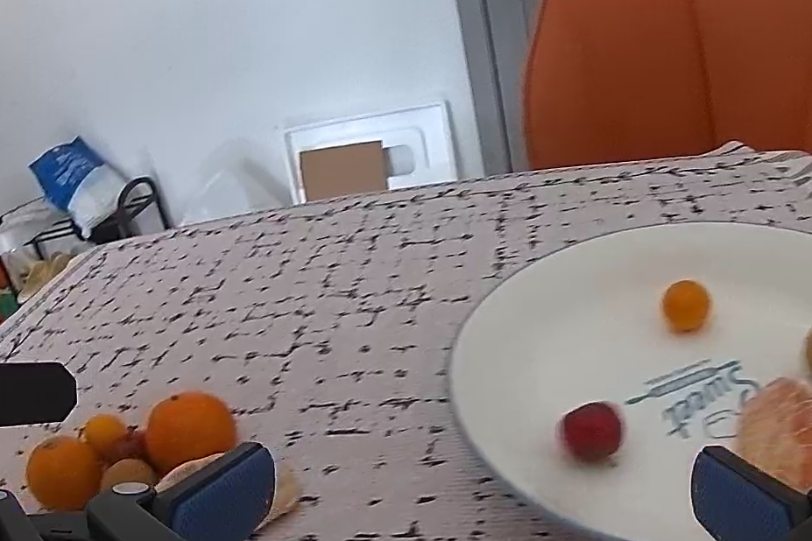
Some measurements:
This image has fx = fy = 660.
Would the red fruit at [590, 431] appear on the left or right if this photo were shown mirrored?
left
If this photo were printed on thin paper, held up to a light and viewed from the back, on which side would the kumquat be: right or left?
left
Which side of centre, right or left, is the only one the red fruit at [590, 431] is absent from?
left
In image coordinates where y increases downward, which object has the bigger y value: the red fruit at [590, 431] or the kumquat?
the red fruit
